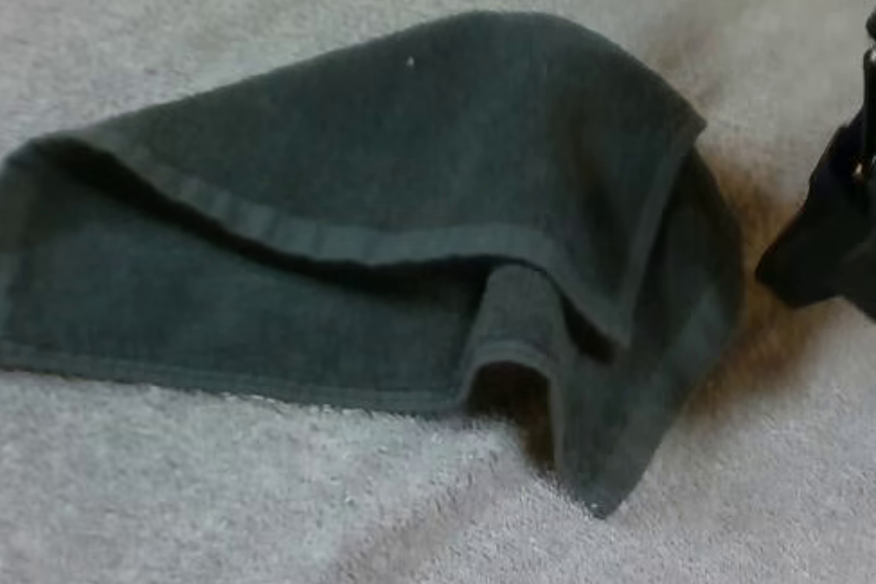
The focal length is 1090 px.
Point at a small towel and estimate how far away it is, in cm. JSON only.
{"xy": [376, 221], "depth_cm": 36.1}
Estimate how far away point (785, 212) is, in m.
0.43
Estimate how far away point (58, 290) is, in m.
0.33
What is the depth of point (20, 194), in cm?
33.7
